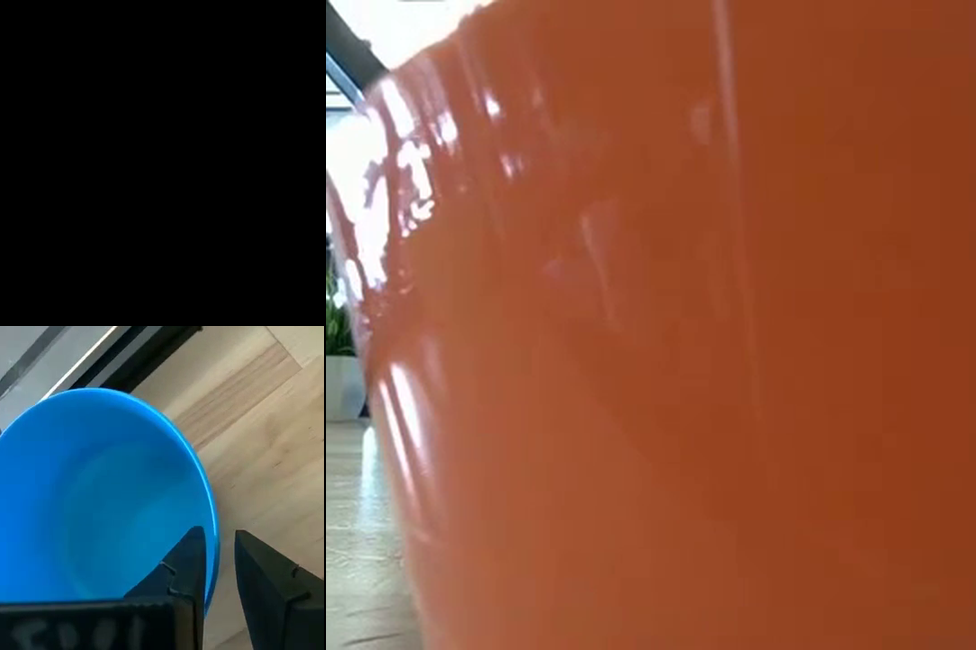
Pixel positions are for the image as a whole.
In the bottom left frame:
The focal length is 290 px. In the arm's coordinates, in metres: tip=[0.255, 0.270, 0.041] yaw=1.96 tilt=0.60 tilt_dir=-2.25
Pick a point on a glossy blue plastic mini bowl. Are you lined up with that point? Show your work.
Glossy blue plastic mini bowl: at (86, 497)
Going straight down, the gripper lands at: (236, 541)
Offset right in the image ≈ -0.081 m
Offset up in the image ≈ 0.024 m
Image right, in the arm's axes = (cos(yaw), sin(yaw)) = (cos(1.96), sin(1.96)) = (-0.379, 0.925)
Image up, in the arm's axes = (-sin(yaw), cos(yaw)) = (-0.925, -0.379)
Move = offset right × image right + offset up × image up = -0.081 × (-0.379, 0.925) + 0.024 × (-0.925, -0.379) = (0.008, -0.084) m
Target = tip + move = (0.255, 0.270) + (0.008, -0.084) = (0.263, 0.186) m
Length of the move = √(0.008² + (-0.084)²) = 0.084 m
Lined up (within 0.02 m)? 0.084 ≥ 0.02, so no
